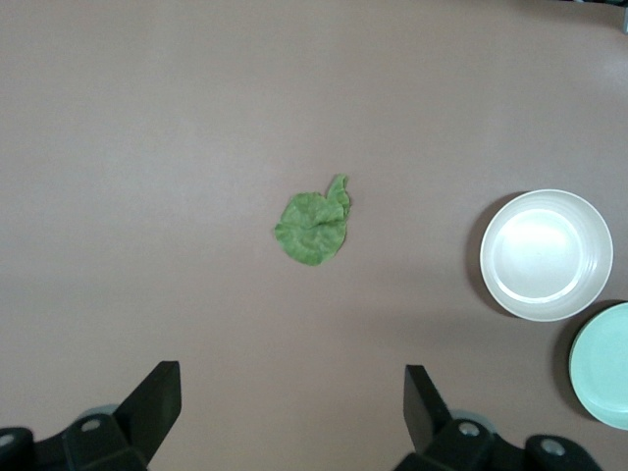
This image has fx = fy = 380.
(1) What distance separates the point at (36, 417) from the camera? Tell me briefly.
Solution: From the viewpoint of this photo, the point at (36, 417) is 60 cm away.
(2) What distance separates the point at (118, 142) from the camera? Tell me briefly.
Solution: From the viewpoint of this photo, the point at (118, 142) is 58 cm away.
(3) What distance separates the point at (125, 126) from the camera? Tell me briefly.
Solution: From the viewpoint of this photo, the point at (125, 126) is 58 cm away.
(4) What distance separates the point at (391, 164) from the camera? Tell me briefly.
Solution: From the viewpoint of this photo, the point at (391, 164) is 58 cm away.
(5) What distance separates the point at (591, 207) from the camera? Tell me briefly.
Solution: From the viewpoint of this photo, the point at (591, 207) is 56 cm away.
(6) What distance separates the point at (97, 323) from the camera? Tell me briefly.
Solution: From the viewpoint of this photo, the point at (97, 323) is 59 cm away.
